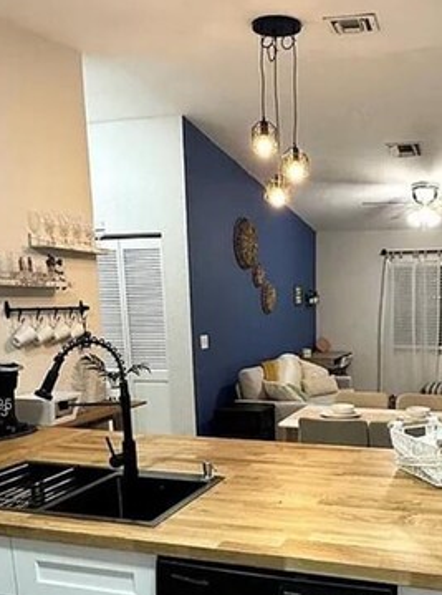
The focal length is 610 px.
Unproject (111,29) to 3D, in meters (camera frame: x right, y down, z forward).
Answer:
(-0.49, -1.28, 3.45)

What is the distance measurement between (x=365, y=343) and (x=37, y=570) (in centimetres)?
713

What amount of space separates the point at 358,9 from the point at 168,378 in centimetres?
301

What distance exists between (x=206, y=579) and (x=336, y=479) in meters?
0.59

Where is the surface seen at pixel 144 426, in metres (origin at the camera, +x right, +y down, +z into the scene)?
(-0.61, 1.11, 5.12)

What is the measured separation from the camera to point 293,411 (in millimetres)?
5191

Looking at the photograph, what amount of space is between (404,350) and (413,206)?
2.06m

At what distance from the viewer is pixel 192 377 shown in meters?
4.96

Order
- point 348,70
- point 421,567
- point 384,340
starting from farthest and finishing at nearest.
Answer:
1. point 384,340
2. point 348,70
3. point 421,567

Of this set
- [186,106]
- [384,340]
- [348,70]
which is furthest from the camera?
[384,340]

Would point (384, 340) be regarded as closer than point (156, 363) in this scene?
No

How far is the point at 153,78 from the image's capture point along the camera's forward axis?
4.29m

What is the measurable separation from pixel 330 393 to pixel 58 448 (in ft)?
14.0

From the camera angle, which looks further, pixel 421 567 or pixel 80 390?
pixel 80 390

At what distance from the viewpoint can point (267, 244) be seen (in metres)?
6.76

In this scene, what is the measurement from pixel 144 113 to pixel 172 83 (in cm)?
68

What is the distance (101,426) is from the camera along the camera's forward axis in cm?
326

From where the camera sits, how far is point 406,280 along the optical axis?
8027 mm

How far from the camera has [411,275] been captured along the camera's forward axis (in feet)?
26.2

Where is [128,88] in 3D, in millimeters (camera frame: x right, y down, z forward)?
(-554, -1314, 4490)

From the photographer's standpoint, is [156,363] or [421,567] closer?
[421,567]

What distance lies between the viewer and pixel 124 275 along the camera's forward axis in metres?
5.18

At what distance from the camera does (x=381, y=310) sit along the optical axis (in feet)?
26.8
